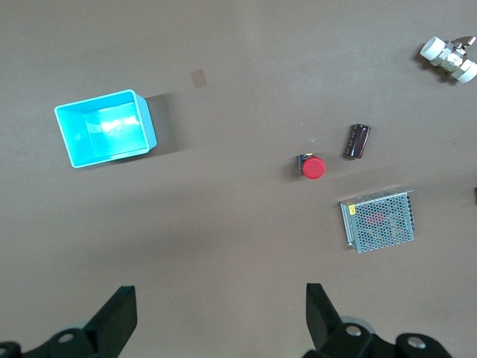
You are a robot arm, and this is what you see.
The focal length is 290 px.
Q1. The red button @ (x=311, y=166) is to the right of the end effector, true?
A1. yes

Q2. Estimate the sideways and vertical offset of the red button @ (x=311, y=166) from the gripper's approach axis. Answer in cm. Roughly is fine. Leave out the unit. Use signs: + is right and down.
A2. 13, -6

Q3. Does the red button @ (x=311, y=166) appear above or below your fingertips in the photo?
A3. above

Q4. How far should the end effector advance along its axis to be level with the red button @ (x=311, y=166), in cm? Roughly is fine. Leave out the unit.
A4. 33

